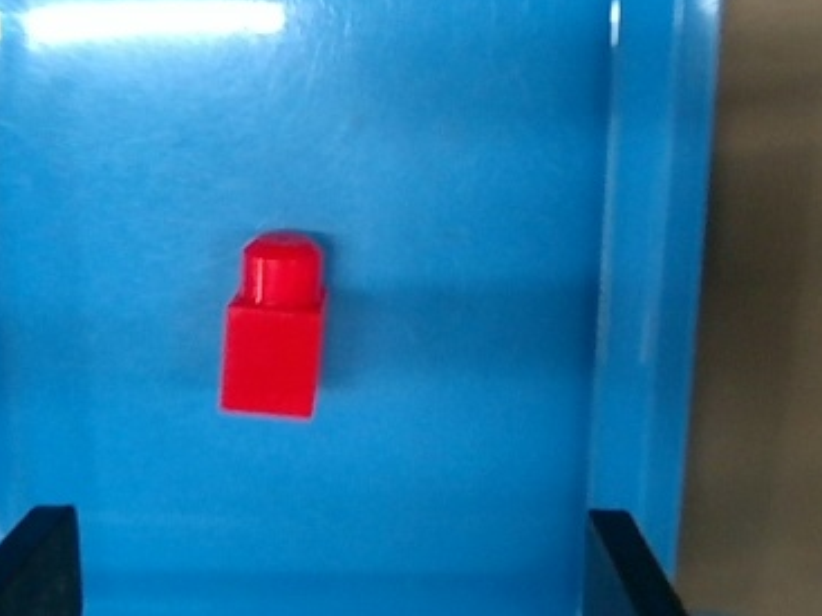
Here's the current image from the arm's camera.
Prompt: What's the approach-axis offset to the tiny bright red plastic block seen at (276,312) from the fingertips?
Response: Measured along the approach axis, the fingertips are short of the tiny bright red plastic block seen at (276,312) by 12.0 cm.

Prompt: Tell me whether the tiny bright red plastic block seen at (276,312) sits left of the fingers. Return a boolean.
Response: True

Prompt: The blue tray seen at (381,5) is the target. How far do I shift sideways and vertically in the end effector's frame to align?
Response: To center the blue tray seen at (381,5) on the tool axis, the gripper moves 0.9 cm to the right and 12.7 cm up.

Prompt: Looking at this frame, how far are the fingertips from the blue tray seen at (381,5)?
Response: The blue tray seen at (381,5) lies roughly 18.6 cm from the fingertips.

